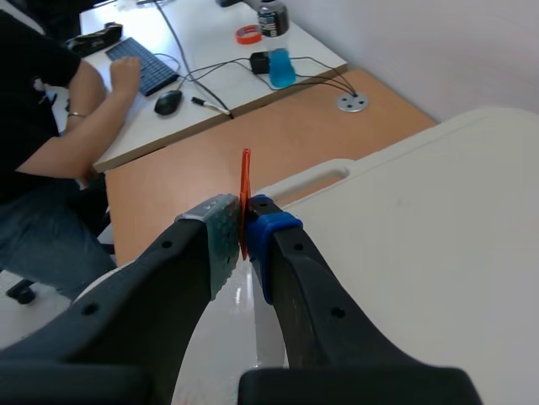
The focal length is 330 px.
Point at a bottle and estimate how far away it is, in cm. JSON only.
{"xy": [274, 21], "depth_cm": 72.5}
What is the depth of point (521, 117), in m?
0.358
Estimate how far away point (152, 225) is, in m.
0.655
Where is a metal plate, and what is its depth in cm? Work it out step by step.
Position in the image: (349, 103)
Endpoints: (337, 104), (368, 102)
Span in pixels = √((368 - 337)² + (104 - 102)²) = 31 px
Real span ≈ 7.2 cm
Distance = focal length · real span / span in pixels = 330 · 7.2 / 31 = 76.6 cm
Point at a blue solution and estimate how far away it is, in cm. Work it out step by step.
Position in the image: (281, 71)
Endpoints: (269, 68), (292, 68)
Span in pixels = 292 - 269 = 23 px
Real span ≈ 5.8 cm
Distance = focal length · real span / span in pixels = 330 · 5.8 / 23 = 83.2 cm
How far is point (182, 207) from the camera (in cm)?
66.9
